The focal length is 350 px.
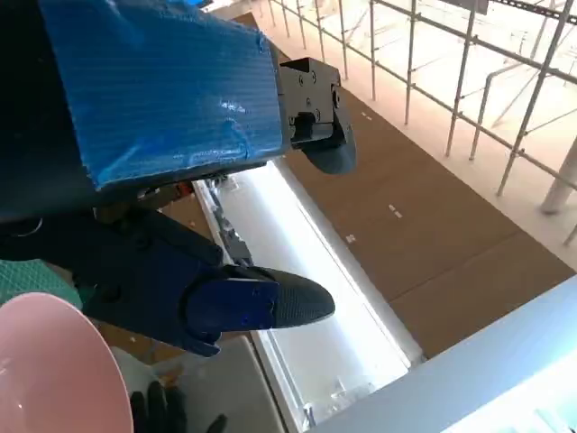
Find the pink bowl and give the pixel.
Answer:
(54, 370)

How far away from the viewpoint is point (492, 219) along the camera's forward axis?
6.826ft

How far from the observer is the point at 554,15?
210.9 centimetres

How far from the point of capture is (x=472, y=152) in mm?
2771

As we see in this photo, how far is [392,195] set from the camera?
2363mm

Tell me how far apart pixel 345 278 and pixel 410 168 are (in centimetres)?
93.2

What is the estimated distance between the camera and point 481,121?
2753mm

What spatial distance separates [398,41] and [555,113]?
150.8 centimetres

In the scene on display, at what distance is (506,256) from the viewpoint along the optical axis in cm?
191.6

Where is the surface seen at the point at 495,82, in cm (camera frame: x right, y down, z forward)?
(155.5, -101.8, 261.9)

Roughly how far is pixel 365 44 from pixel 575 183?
7.577 ft

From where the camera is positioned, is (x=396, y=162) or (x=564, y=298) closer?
(x=564, y=298)

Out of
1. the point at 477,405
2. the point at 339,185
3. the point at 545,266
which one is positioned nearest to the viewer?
the point at 477,405

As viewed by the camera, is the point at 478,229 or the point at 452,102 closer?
the point at 478,229

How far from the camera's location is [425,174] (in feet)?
7.916

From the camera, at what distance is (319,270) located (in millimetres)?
2264

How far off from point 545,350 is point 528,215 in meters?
1.510

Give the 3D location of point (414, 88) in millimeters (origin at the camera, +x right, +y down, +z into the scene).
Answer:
(1154, -1181, 3202)
